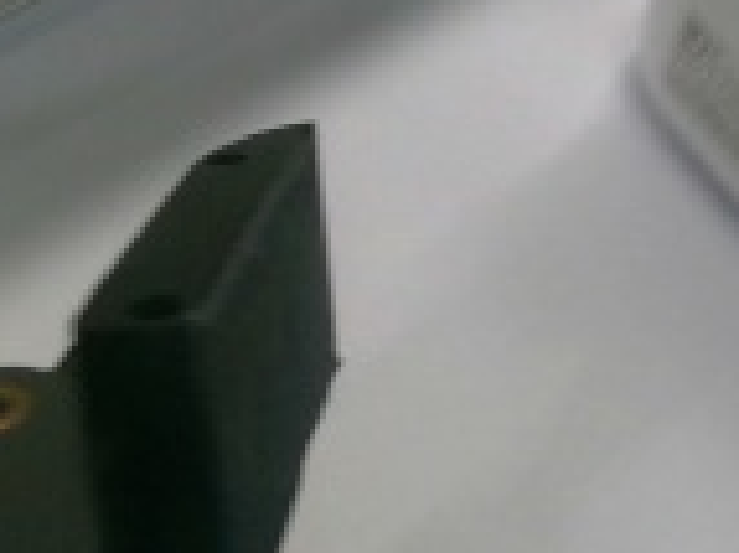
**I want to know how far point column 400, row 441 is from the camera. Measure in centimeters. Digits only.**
17.0

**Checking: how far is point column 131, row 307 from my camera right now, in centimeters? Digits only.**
8.3

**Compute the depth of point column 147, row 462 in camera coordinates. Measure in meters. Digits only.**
0.084

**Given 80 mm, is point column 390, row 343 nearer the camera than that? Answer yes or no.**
No

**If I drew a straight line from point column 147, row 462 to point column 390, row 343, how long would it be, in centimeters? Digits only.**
9.6

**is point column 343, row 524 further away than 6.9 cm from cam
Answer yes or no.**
Yes

